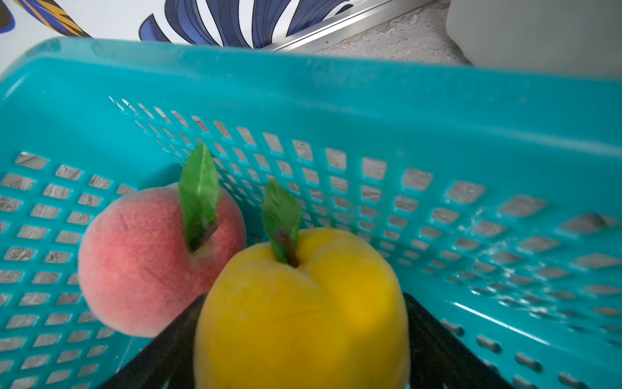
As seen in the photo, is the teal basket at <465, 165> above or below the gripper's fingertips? above
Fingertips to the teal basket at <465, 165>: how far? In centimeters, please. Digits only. 8.1
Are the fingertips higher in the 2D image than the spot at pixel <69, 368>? yes
